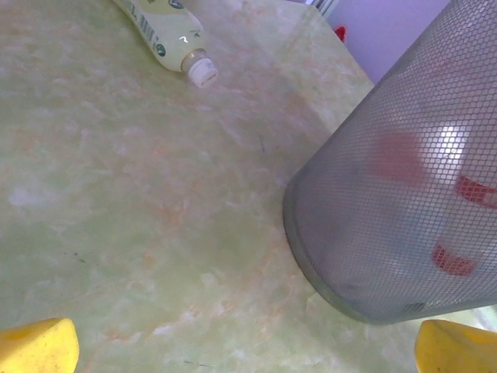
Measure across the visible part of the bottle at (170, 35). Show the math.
Real size ≈ 6.0 cm
Edges: (151, 50), (195, 17)
Size in the image = sqrt((195 - 151)^2 + (50 - 17)^2) = 55 px
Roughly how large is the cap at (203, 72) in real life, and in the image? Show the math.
Real size ≈ 3.1 cm
Edges: (193, 83), (213, 63)
Size in the image = sqrt((213 - 193)^2 + (83 - 63)^2) = 28 px
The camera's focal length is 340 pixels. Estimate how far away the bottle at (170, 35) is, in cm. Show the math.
Distance = focal length * real size / size in the image = 340 * 6.0 / 55 = 37.1 cm
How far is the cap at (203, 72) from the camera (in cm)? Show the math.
Distance = focal length * real size / size in the image = 340 * 3.1 / 28 = 37.6 cm
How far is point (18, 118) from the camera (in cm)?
29.2
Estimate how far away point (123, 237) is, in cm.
28.5
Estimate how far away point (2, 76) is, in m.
0.30
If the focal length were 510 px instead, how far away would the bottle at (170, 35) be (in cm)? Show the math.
Distance = focal length * real size / size in the image = 510 * 6.0 / 55 = 55.6 cm
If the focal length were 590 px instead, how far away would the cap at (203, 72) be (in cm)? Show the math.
Distance = focal length * real size / size in the image = 590 * 3.1 / 28 = 65.3 cm
